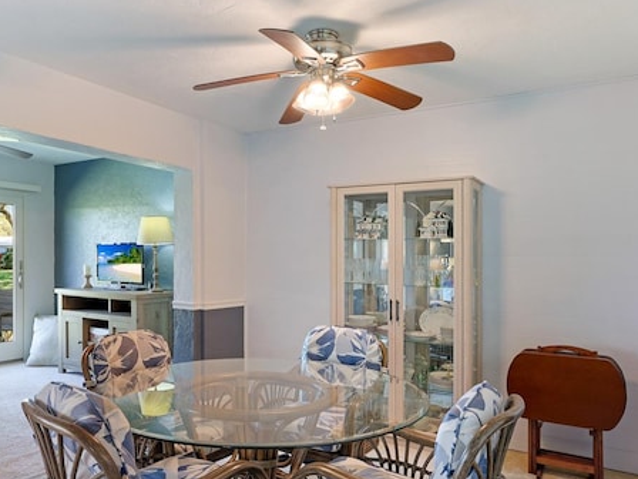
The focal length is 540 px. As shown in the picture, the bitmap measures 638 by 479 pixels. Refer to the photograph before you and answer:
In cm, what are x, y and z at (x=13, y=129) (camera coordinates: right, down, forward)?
(-170, -62, 287)

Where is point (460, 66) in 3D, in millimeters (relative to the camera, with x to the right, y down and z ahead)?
(796, -980, 3194)

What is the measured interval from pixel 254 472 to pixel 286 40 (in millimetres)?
1561

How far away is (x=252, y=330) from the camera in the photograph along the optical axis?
4.60 meters

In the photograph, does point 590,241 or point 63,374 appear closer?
point 590,241

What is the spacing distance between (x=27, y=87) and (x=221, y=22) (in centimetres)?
129

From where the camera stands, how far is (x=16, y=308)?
239 inches

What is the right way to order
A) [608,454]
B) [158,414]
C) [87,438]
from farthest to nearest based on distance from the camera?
[608,454] > [158,414] > [87,438]

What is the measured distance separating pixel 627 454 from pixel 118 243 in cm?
515

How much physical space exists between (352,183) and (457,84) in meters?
1.10

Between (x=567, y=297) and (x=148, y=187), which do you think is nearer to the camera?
(x=567, y=297)

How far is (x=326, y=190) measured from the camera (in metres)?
4.37

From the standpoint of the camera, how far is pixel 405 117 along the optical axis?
4.11 meters

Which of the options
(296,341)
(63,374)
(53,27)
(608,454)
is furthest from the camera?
(63,374)

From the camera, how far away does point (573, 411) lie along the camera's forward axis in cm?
310

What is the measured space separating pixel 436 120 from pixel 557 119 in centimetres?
78

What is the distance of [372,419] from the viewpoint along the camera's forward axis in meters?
1.99

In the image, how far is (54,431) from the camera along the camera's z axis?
4.29ft

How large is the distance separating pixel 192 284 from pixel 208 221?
0.53 metres

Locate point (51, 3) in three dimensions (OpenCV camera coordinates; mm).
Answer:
(-1160, -1022, 2278)

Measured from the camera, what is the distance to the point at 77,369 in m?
5.47

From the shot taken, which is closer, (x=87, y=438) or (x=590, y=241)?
(x=87, y=438)

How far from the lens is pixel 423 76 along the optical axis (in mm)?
3360
